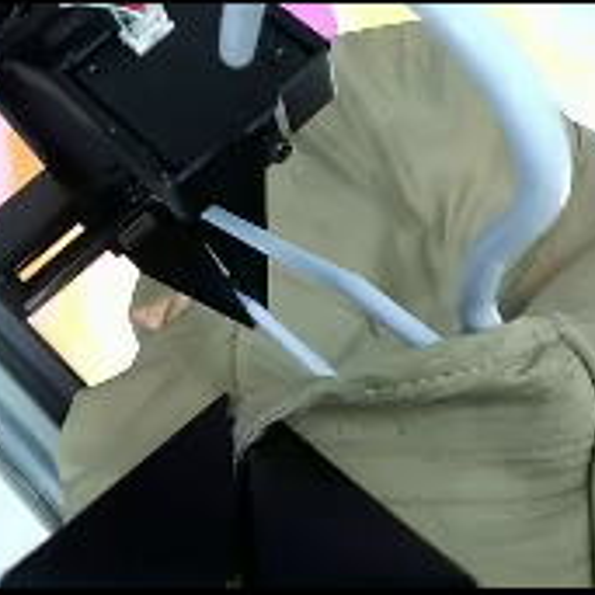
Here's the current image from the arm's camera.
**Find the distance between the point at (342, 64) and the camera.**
43.2cm.

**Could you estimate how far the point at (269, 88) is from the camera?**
Approximately 24.1cm.

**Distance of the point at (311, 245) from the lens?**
Somewhere near 42.6cm.

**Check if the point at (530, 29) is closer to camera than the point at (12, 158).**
Yes

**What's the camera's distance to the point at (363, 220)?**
Roughly 42.6cm from the viewpoint.

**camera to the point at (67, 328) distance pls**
That's 46.9cm.

